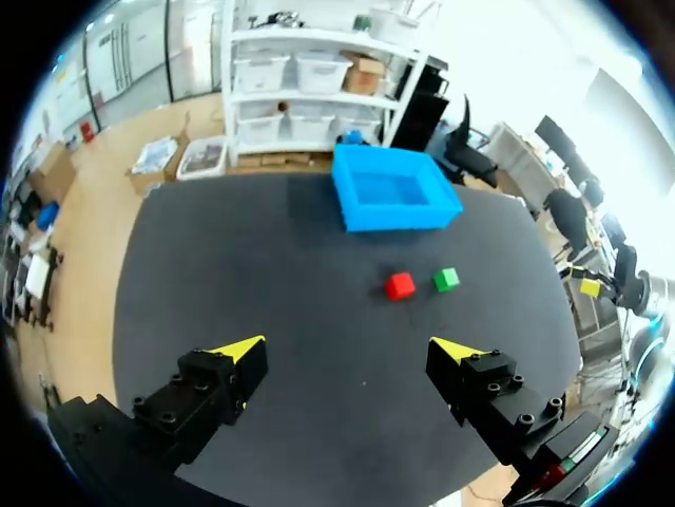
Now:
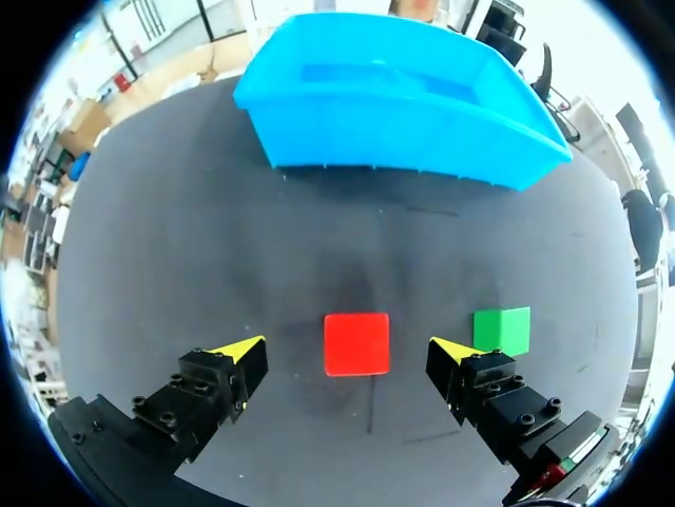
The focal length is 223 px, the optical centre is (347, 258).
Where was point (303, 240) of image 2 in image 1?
[370, 259]
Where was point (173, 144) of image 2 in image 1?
[275, 213]
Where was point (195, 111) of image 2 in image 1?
[278, 194]
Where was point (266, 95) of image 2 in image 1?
[364, 207]
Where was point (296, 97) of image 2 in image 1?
[373, 209]
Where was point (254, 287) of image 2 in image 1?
[357, 278]
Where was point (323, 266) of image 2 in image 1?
[379, 267]
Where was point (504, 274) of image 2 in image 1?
[441, 262]
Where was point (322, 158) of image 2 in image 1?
[367, 228]
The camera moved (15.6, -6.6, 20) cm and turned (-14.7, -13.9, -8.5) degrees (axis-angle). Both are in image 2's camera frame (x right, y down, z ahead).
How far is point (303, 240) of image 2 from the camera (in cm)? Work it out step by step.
In image 1: (370, 259)
Lens distortion: small
Without the rotation = (370, 259) rotated by (14.7, 13.9, 8.5) degrees = (433, 207)
Parallax in x = 433 − 303 = 130 px
Pixels from centre = 433 − 347 = 86 px
Depth = (focal length × move right − pixels from centre × move ahead) / parallax = (223 × 15.6 − 86 × 20) / 130 = (3478.8 − 1720) / 130 = 1758.8 / 130 = 13.5 cm
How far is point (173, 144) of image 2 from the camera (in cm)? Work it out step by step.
In image 1: (275, 213)
Lens distortion: too large to triangulate
Estimated depth ≈ 14.8 cm
